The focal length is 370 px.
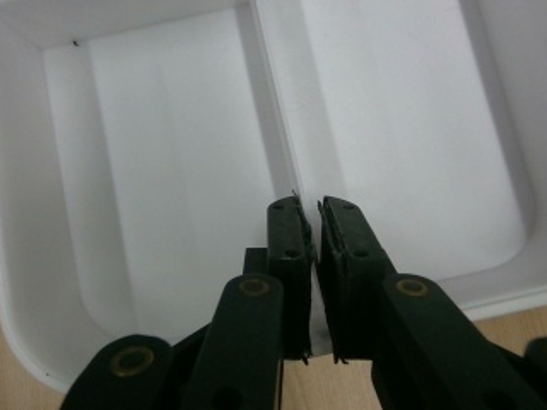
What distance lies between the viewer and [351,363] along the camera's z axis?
214 millimetres

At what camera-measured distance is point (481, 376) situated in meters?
0.050

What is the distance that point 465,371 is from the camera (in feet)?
0.166

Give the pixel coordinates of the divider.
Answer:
(276,103)

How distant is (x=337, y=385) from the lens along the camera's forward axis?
21.3 centimetres
